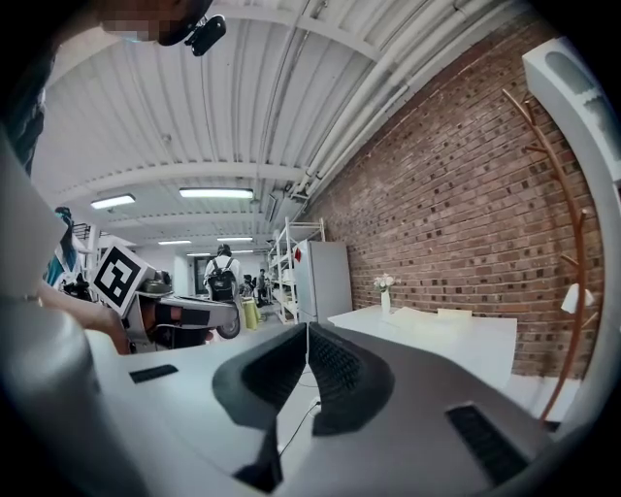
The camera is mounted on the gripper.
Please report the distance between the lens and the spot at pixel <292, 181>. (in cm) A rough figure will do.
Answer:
247 cm
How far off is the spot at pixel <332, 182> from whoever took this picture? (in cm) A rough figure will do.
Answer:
211 cm
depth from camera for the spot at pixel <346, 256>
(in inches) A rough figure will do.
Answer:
68 in
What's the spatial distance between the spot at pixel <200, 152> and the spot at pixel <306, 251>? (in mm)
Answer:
1999 mm
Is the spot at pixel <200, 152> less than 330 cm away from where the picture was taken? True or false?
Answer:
True
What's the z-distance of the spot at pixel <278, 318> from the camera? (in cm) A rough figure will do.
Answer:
309 cm
